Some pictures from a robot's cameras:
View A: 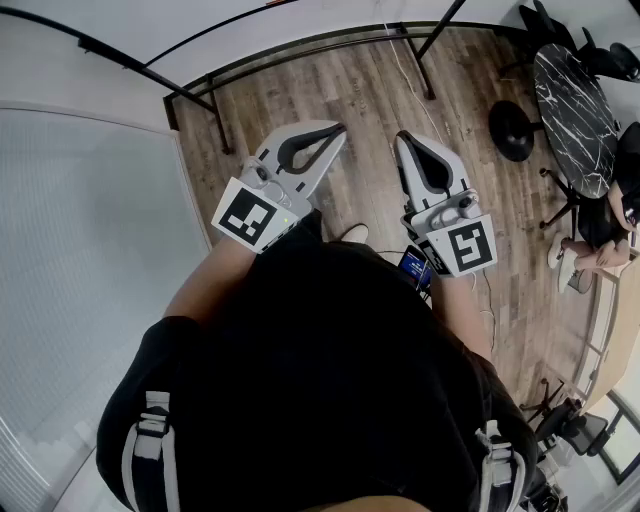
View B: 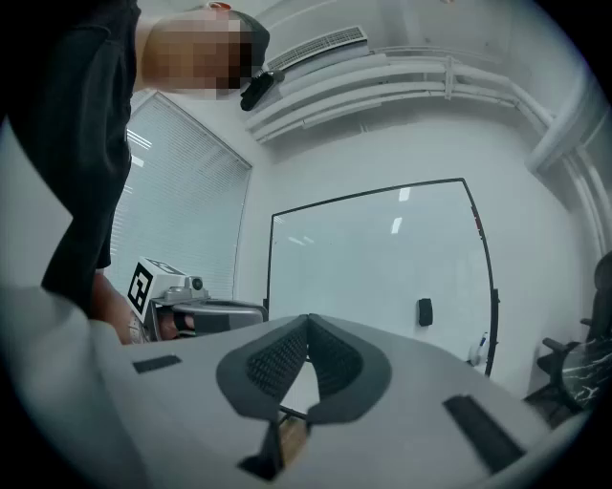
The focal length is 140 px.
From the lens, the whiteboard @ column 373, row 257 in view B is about 26.2 in away.
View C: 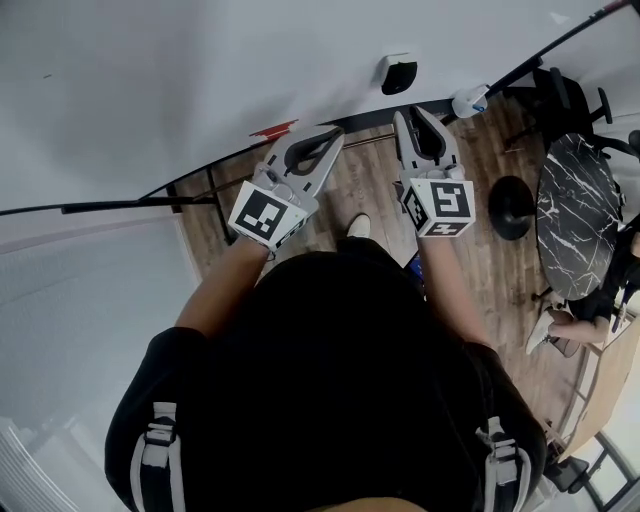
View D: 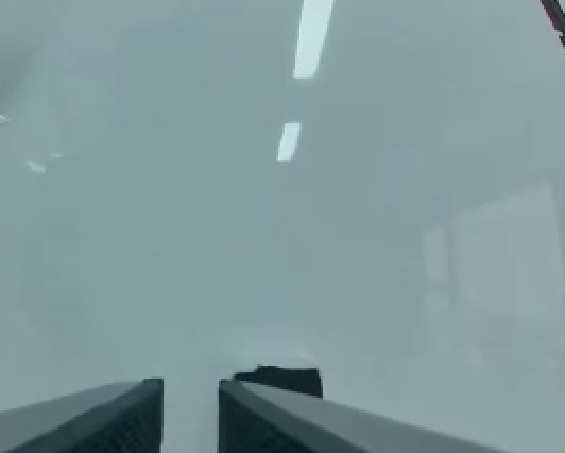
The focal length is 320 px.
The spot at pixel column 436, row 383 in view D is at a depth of 9.1 in.
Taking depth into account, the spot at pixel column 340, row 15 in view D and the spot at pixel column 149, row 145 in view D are 8.6 in apart.
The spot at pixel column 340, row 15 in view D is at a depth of 11.2 in.
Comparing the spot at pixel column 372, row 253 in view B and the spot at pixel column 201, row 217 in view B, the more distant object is the spot at pixel column 201, row 217 in view B.
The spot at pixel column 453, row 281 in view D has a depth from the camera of 9.6 in.
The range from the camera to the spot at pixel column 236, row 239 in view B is 45.1 in.
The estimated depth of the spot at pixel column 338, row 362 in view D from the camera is 8.9 in.
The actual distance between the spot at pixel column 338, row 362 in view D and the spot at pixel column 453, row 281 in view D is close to 4.2 in.
